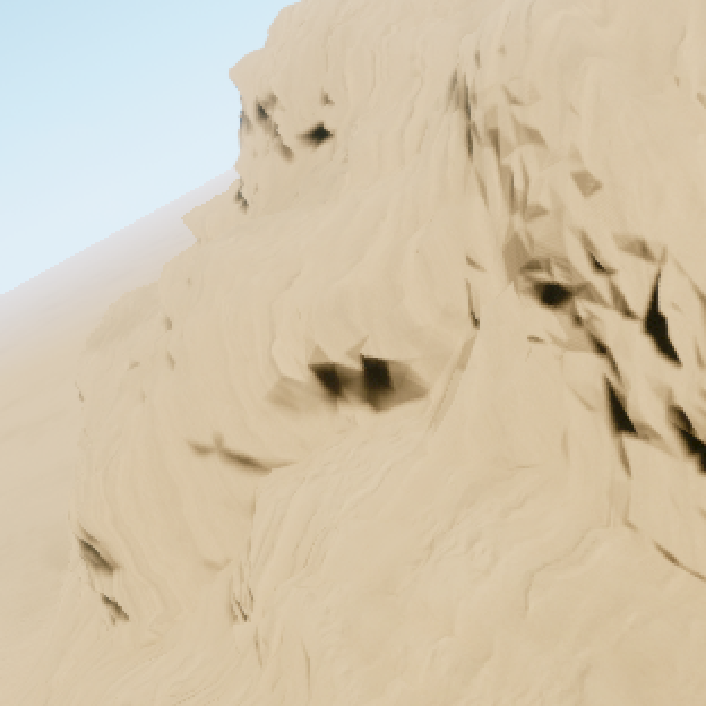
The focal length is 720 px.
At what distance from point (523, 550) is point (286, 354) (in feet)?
25.9

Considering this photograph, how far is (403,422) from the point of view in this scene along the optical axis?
69.0 ft

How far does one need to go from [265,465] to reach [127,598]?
7.51 m

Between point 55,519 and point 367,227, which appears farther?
point 55,519

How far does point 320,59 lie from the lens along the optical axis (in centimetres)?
2917

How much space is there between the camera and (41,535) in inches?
2507

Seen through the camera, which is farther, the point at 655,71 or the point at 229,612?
the point at 229,612

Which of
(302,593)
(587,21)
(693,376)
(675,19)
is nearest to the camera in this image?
(693,376)

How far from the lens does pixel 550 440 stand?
19220mm

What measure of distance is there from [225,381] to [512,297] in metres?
8.48

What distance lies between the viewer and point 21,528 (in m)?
67.7

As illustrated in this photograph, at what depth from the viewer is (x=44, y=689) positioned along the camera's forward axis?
116 feet

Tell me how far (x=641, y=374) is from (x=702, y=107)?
692 centimetres

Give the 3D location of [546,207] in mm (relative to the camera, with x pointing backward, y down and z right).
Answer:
(-17660, -3600, 4579)

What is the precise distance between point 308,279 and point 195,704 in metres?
11.2

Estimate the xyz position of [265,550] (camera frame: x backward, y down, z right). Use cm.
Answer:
(-2004, 514, -243)

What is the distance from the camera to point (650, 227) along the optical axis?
16.2 metres

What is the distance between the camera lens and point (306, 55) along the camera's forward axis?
29.7 m

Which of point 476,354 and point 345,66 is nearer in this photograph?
point 476,354

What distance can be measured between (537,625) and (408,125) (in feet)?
51.1

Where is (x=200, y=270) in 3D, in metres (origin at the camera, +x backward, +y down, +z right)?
(-23.07, -2.75, -5.04)

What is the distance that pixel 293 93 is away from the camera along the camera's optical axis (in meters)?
29.6

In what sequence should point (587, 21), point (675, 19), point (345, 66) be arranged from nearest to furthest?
1. point (587, 21)
2. point (675, 19)
3. point (345, 66)
